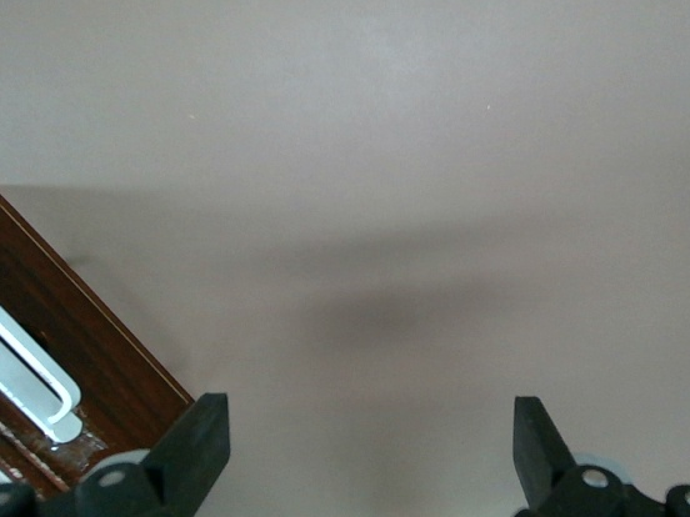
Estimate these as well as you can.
Question: What's the forward offset of the handle at 34,381 from the fingertips along the tool axis?
Answer: The handle at 34,381: 10.2 inches.

Question: For the fingers to point straight at the handle at 34,381, how much horizontal and vertical travel is needed?
Answer: The move is 12.7 inches to the left and 5.4 inches down.

